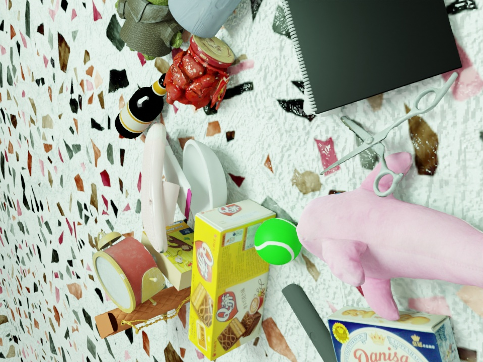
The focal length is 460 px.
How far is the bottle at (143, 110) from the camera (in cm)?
84.9
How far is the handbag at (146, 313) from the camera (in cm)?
88.1
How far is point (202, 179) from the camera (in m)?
0.726
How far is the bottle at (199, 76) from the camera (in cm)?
69.3
